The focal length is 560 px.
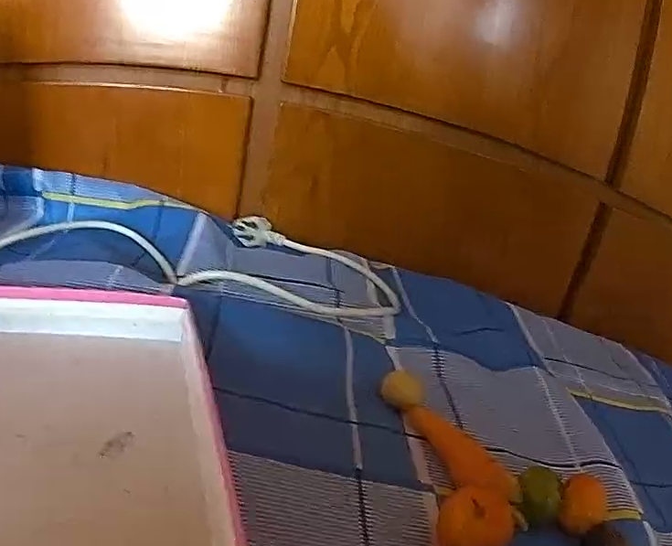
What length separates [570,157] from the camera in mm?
571

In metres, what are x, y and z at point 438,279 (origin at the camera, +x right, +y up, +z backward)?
(0.105, -0.003, -0.573)

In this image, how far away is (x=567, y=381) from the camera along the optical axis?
1.551 feet

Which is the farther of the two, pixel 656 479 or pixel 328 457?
pixel 656 479

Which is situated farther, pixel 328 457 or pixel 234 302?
pixel 234 302

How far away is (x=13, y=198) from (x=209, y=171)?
0.197 m

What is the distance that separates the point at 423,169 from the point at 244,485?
1.310 ft

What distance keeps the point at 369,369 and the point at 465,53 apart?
1.112ft

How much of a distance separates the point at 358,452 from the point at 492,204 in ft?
1.200

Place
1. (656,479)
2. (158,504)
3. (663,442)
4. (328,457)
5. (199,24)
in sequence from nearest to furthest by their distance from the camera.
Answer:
(158,504) → (328,457) → (656,479) → (663,442) → (199,24)

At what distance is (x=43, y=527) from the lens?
0.185 m

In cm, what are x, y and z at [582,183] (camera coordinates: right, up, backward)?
(27.7, 11.4, -58.4)

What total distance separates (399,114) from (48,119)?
1.114 feet

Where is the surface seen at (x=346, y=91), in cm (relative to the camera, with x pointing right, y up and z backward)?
(1.7, 17.6, -52.7)

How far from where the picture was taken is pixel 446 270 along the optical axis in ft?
1.988

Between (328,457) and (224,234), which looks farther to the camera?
(224,234)

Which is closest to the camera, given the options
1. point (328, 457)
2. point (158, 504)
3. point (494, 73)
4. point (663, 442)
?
point (158, 504)

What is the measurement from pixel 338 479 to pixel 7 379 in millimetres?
187

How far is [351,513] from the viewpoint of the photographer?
0.833ft

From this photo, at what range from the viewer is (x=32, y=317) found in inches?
12.10

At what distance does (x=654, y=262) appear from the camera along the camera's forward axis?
0.624 metres

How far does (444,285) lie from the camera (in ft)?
1.850

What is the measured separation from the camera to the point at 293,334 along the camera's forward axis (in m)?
0.385
